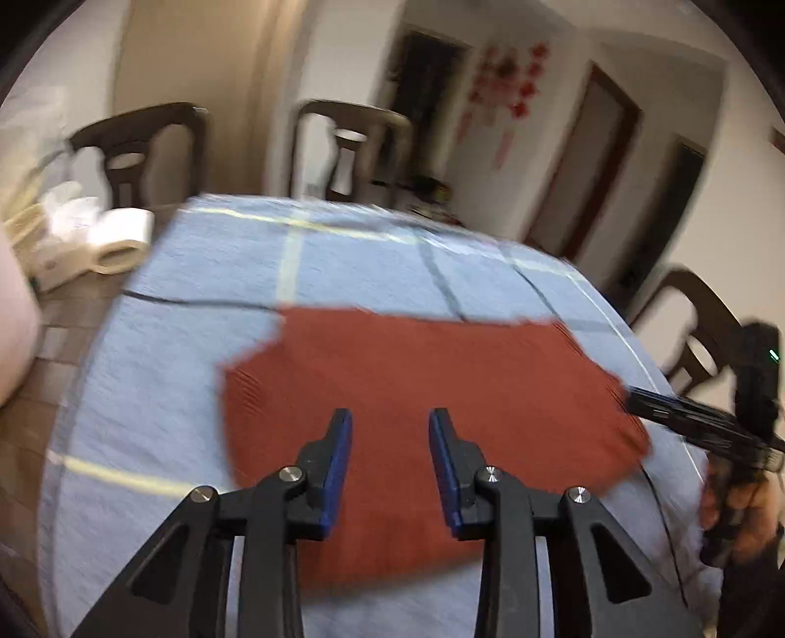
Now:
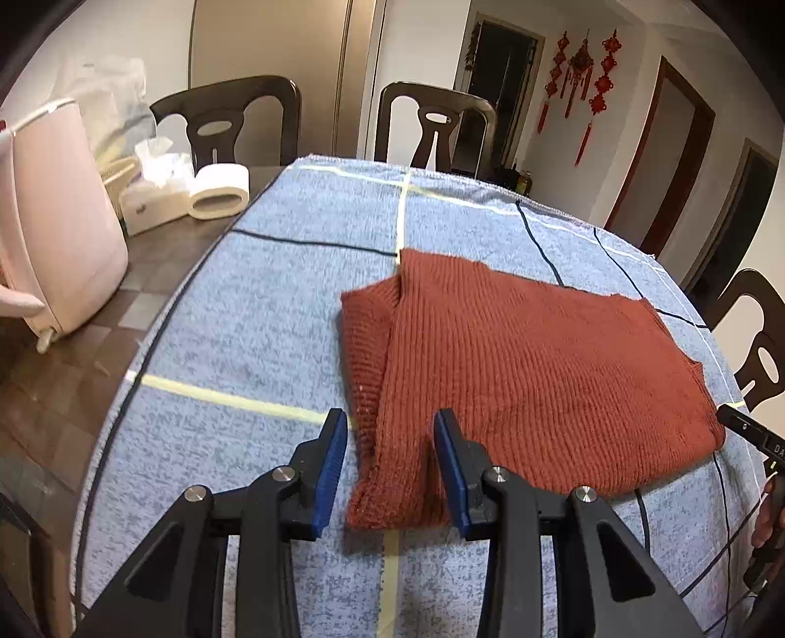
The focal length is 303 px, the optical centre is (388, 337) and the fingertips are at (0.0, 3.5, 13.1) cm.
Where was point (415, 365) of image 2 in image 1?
[293, 436]
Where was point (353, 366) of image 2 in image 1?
[234, 444]
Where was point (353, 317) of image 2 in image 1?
[234, 390]
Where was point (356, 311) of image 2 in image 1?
[237, 383]
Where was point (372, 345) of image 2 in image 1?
[252, 419]
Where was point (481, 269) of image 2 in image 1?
[366, 317]
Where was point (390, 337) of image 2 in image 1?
[271, 407]
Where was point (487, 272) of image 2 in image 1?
[373, 319]
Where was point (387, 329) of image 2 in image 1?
[268, 399]
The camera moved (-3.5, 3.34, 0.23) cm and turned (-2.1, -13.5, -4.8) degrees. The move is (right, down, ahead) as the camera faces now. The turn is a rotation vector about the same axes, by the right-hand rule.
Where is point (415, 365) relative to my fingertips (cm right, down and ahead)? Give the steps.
In image 1: (293, 436)
Lens distortion: too large to triangulate
Estimated depth ≈ 15.6 cm
Right of the camera = (x - centre x) × depth / focal length = (415 - 388) × 15.6 / 303 = 1.4 cm
Down from the camera = (y - centre y) × depth / focal length = (365 - 337) × 15.6 / 303 = 1.4 cm
From the fingertips = (right, down, depth) - fingertips = (1.4, 1.4, 15.6) - (0.0, 3.5, 13.1) = (1.4, -2.1, 2.5) cm
Between the fingers? no
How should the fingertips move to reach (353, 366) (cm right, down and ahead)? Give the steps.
In image 1: (234, 444)
Lens distortion: too large to triangulate
Estimated depth ≈ 15.6 cm
Right of the camera = (x - centre x) × depth / focal length = (353 - 388) × 15.6 / 303 = -1.8 cm
Down from the camera = (y - centre y) × depth / focal length = (366 - 337) × 15.6 / 303 = 1.5 cm
From the fingertips = (right, down, depth) - fingertips = (-1.8, 1.5, 15.6) - (0.0, 3.5, 13.1) = (-1.8, -2.0, 2.5) cm
Between the fingers? no
